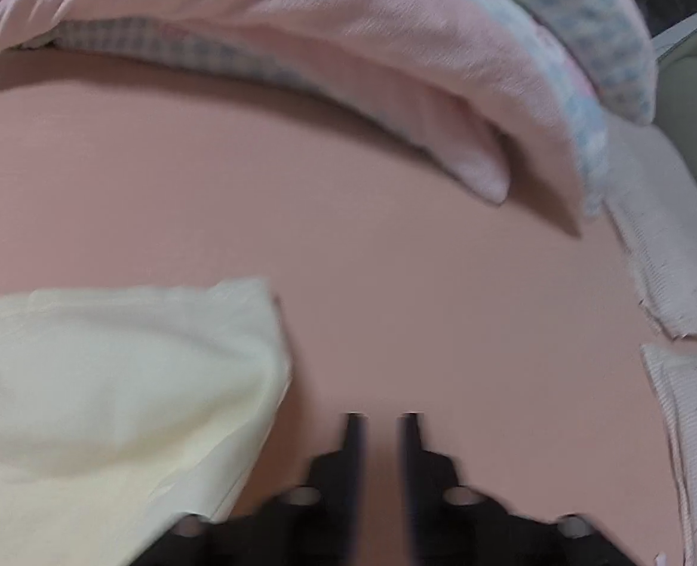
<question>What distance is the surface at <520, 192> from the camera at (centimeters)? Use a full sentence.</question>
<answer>The photo places the surface at <520, 192> at a depth of 35.2cm.</answer>
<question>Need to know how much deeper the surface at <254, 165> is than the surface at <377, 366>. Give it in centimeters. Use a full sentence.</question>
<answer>The offset in depth of the surface at <254, 165> relative to the surface at <377, 366> is 5.7cm.</answer>
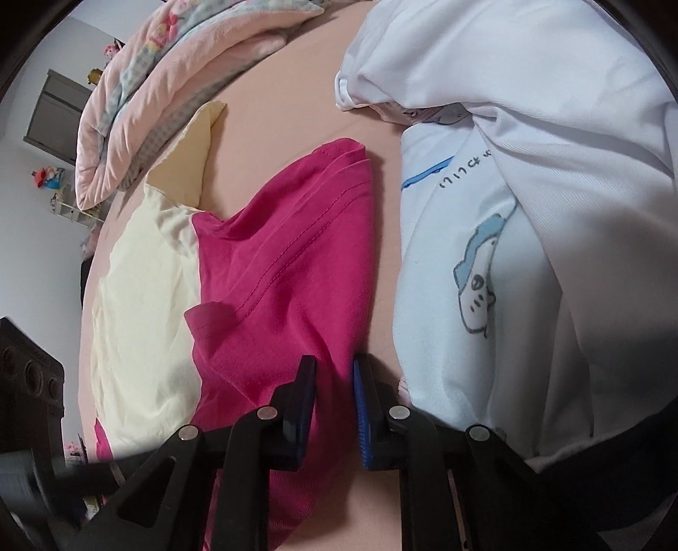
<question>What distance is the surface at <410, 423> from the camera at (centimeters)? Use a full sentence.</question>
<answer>The photo places the surface at <410, 423> at a depth of 7.2cm.</answer>
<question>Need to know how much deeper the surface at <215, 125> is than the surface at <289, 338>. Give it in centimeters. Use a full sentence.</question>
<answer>The offset in depth of the surface at <215, 125> relative to the surface at <289, 338> is 19.5cm.</answer>
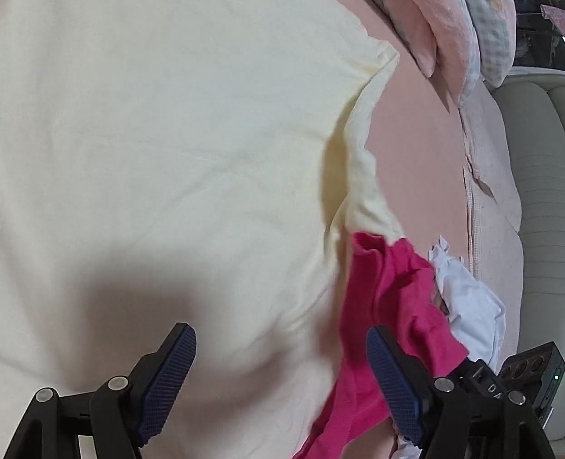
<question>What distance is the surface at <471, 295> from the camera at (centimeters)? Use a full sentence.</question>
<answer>The photo places the surface at <471, 295> at a depth of 30.9cm.</answer>
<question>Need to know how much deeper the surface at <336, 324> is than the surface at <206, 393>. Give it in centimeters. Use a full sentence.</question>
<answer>The offset in depth of the surface at <336, 324> relative to the surface at <206, 393> is 7.7cm.</answer>
